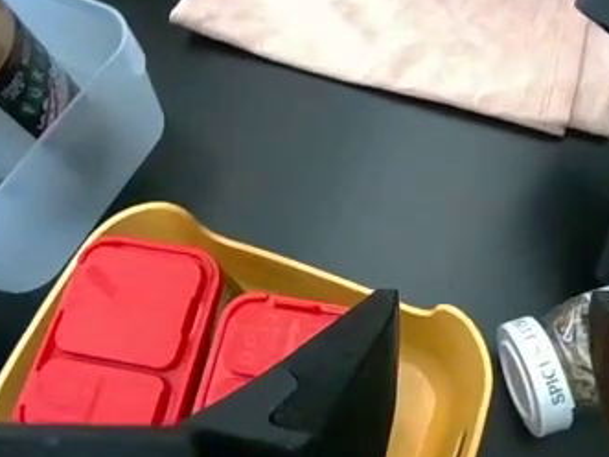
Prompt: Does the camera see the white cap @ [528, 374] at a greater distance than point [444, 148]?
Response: no

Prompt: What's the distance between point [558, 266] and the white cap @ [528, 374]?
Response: 7.5 centimeters

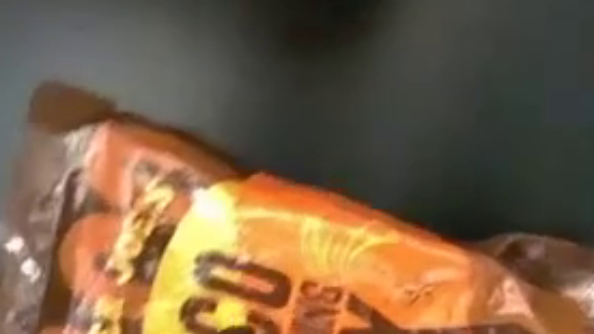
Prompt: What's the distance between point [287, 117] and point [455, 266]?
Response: 4.4 centimeters

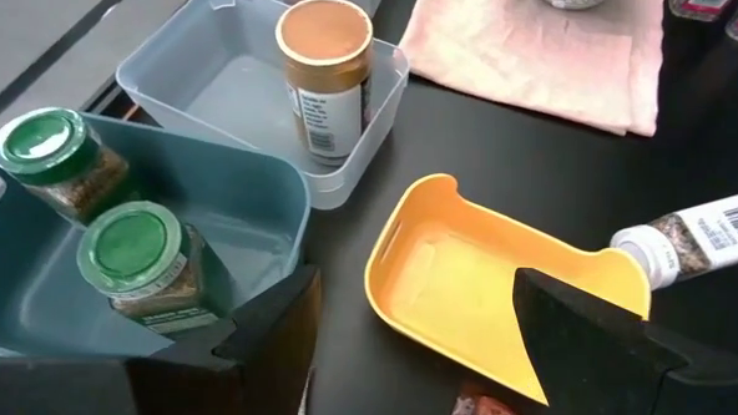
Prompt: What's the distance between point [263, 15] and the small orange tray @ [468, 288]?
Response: 27.4 centimeters

